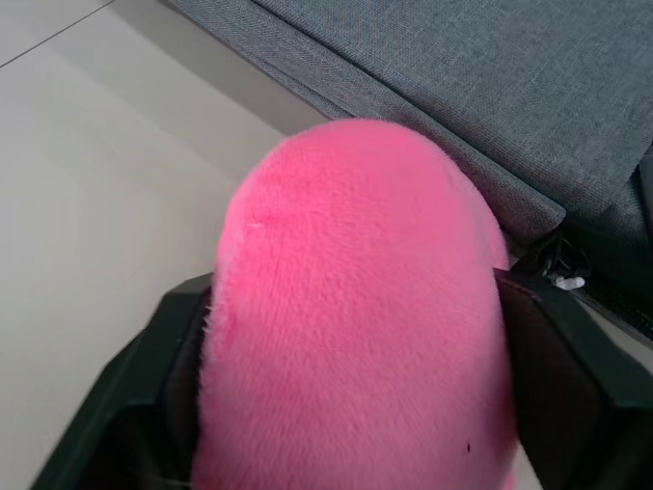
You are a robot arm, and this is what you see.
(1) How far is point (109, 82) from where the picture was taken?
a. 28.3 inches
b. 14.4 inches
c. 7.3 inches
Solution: c
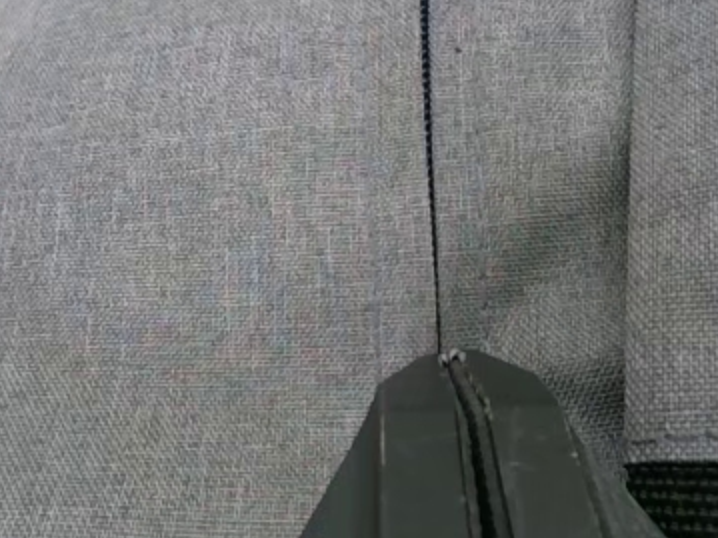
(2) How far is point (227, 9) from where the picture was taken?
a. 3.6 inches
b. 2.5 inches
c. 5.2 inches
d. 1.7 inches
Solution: c
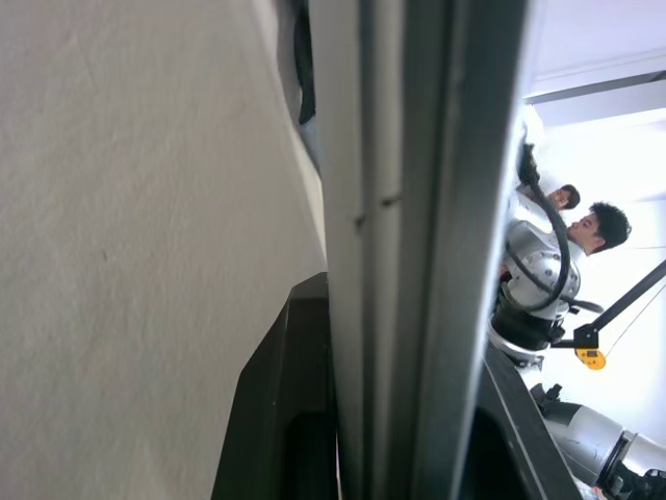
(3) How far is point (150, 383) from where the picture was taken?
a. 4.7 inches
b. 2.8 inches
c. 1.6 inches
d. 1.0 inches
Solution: a
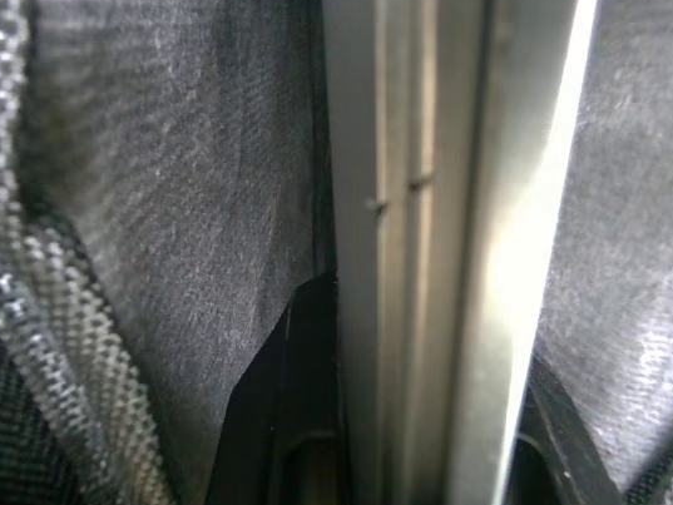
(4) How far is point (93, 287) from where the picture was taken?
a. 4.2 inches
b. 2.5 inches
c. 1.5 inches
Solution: b
